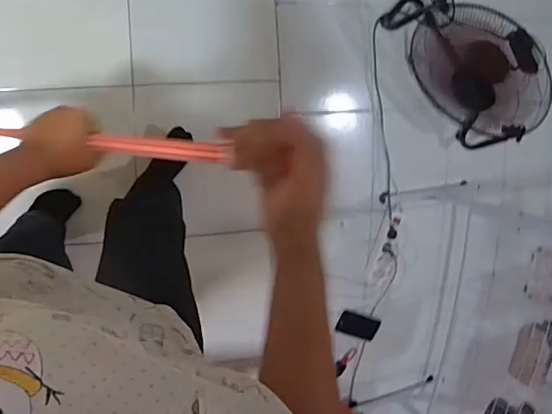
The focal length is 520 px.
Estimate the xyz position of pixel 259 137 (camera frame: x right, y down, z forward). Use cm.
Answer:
(-1.3, -5.5, 41.5)

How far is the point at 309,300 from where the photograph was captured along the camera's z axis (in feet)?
1.43

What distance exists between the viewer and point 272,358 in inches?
17.34

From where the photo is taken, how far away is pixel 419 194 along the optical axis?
158.9 cm

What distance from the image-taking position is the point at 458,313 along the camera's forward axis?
173.2cm

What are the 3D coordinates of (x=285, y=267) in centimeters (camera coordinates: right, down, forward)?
(0.9, 5.0, 43.2)

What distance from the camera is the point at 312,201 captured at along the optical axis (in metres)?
0.42

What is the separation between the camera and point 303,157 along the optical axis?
411mm

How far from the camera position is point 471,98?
4.485 feet

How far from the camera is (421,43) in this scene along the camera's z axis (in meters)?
1.41

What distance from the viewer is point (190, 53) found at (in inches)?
48.69
